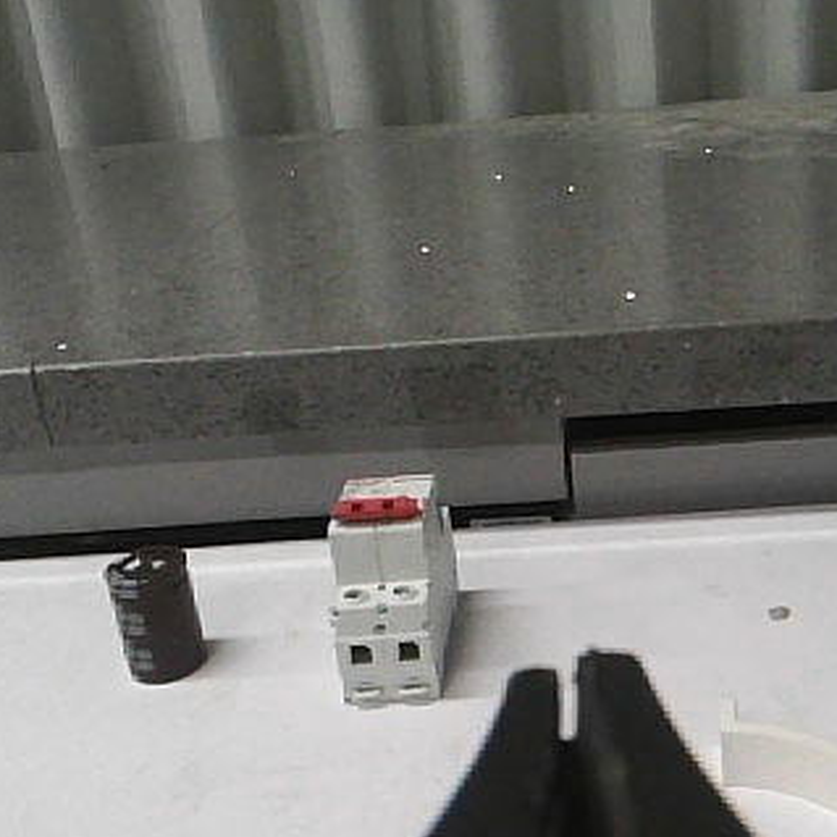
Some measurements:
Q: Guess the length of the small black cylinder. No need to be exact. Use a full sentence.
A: A ruler laid along the small black cylinder would read about 54 millimeters.
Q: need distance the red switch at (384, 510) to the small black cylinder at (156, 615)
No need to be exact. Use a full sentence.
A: Between the red switch and the small black cylinder, the distance is 103 millimeters.
